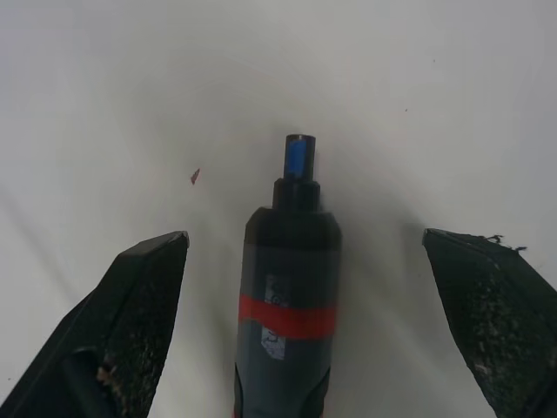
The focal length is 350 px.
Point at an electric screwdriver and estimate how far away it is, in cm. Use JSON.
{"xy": [288, 292], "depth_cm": 10.8}
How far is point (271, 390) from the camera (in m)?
0.110
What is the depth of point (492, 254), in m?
0.072
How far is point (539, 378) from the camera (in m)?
0.059
